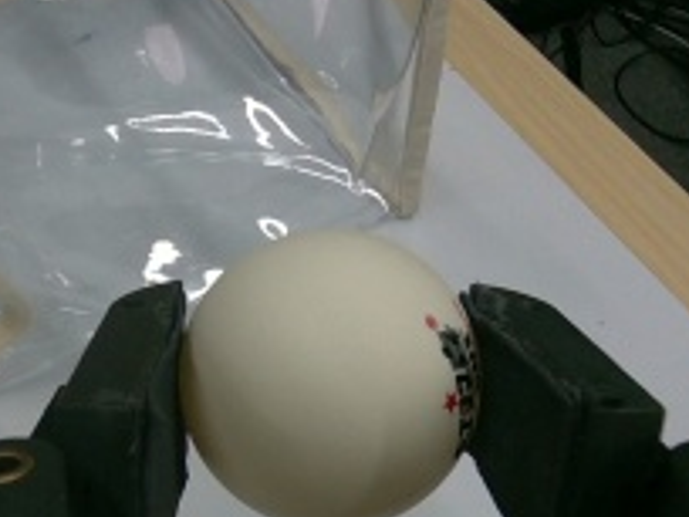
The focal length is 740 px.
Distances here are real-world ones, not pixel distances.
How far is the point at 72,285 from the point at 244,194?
0.091 metres

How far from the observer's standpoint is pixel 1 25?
0.358 m

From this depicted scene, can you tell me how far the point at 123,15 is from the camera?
0.386 m

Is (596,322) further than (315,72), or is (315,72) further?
(315,72)

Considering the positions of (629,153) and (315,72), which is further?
(629,153)

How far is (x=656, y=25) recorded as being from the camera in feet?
5.750

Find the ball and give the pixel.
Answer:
[325,380]

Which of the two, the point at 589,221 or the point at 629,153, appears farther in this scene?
the point at 629,153

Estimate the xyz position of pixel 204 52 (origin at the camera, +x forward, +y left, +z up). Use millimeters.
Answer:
(387, 74, 108)

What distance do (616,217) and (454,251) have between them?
4.92 inches

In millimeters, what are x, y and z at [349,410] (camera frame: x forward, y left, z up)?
(69, 0, -14)

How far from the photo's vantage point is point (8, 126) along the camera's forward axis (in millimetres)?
323

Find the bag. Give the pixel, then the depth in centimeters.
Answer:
(59, 133), 32.9 centimeters

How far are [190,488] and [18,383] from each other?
74 mm

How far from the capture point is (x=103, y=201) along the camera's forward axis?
1.030 ft

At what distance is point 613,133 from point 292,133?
217 mm

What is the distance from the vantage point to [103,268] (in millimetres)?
295

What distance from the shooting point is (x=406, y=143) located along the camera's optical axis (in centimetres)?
32.8

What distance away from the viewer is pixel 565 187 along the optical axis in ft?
1.318
